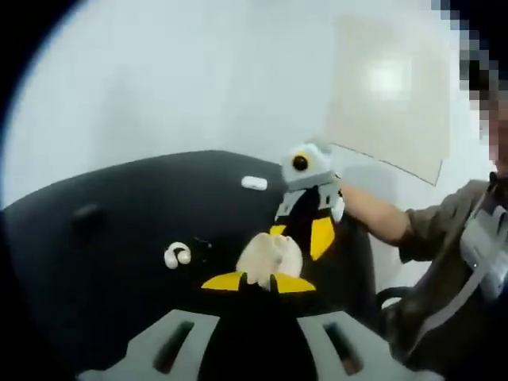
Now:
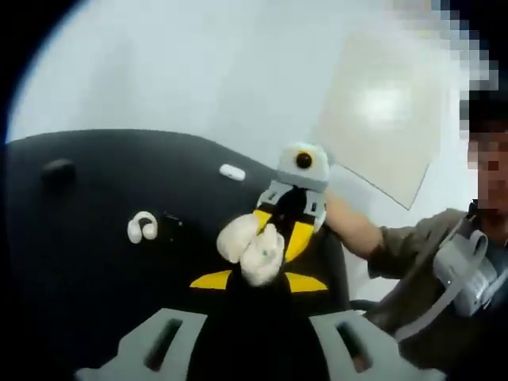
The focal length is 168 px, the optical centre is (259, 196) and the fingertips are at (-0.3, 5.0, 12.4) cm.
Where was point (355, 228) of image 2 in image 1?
[380, 216]
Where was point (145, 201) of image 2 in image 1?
[174, 229]
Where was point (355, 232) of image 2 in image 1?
[379, 220]
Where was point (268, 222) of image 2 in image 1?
[282, 234]
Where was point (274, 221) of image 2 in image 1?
[289, 230]
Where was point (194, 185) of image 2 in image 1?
[219, 204]
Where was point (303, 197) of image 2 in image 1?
[317, 194]
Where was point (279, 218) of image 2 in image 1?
[299, 221]
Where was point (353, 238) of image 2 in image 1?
[379, 226]
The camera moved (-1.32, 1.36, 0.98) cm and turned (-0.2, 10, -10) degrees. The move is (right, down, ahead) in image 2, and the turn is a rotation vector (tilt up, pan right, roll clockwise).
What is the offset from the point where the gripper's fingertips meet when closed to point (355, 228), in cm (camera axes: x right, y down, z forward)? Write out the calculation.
Same point in image 1: (380, 216)
Lens distortion: too large to triangulate
Estimated depth ≈ 29.0 cm
Right of the camera ≈ 19.1 cm
Down from the camera ≈ 6.5 cm
From the fingertips = (right, down, depth) - fingertips = (19.1, 6.5, 29.0) - (-0.3, 5.0, 12.4) = (19.4, 1.5, 16.6) cm
Between the fingers? no
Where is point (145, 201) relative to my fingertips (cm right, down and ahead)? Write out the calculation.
Same point in image 1: (174, 229)
Lens distortion: too large to triangulate
Estimated depth ≈ 16.0 cm
Right of the camera ≈ -13.1 cm
Down from the camera ≈ 0.6 cm
From the fingertips = (right, down, depth) - fingertips = (-13.1, 0.6, 16.0) - (-0.3, 5.0, 12.4) = (-12.8, -4.4, 3.6) cm
Between the fingers? no
